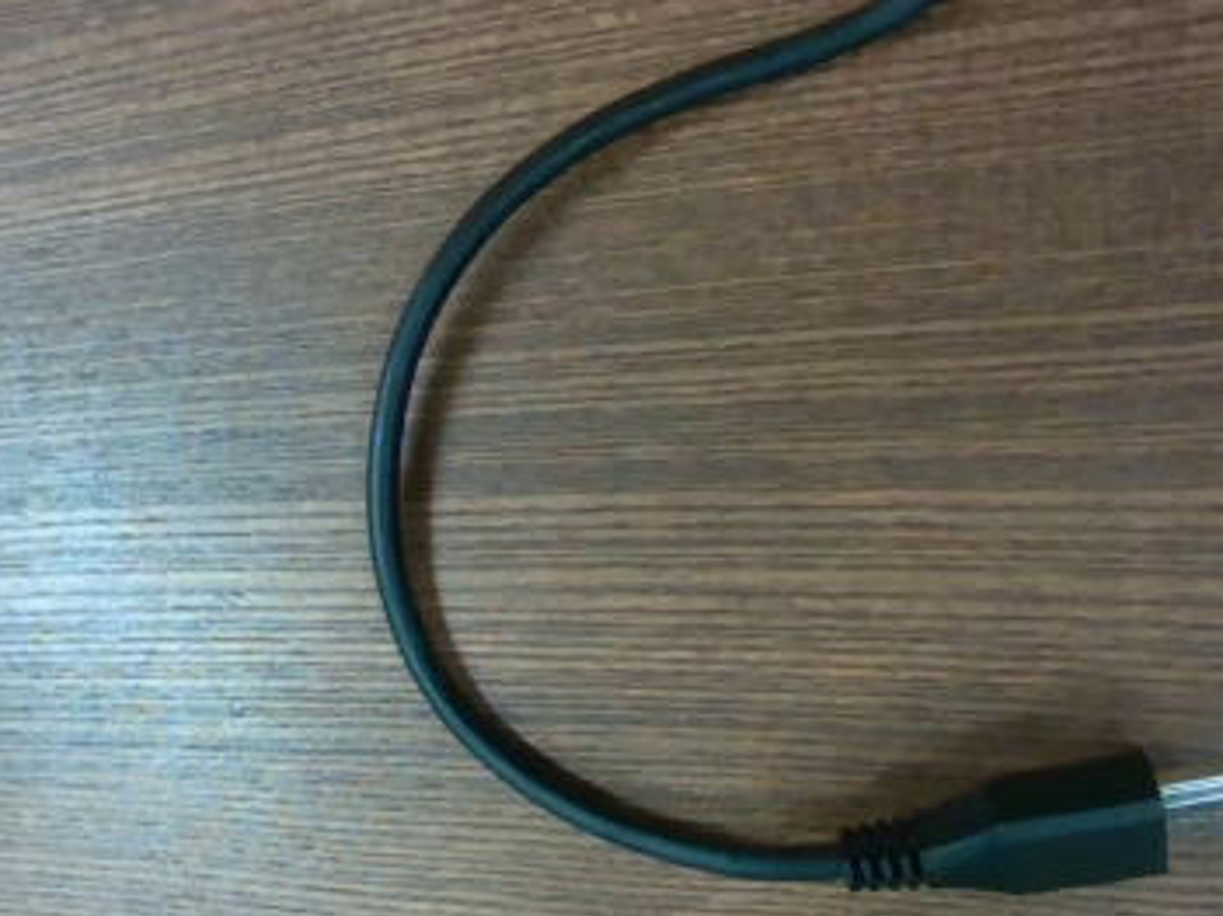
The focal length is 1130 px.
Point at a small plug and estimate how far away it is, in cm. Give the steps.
Position in the image: (1054, 830)
Edges: (1033, 772), (1055, 888)
Apparent size = √((1055 - 1033)² + (888 - 772)²) = 118 px
True size ≈ 1.6 cm
Distance = focal length · true size / apparent size = 1130 · 1.6 / 118 = 15.3 cm
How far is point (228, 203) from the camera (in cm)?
20.8
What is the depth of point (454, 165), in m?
0.195
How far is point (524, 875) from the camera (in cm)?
19.0
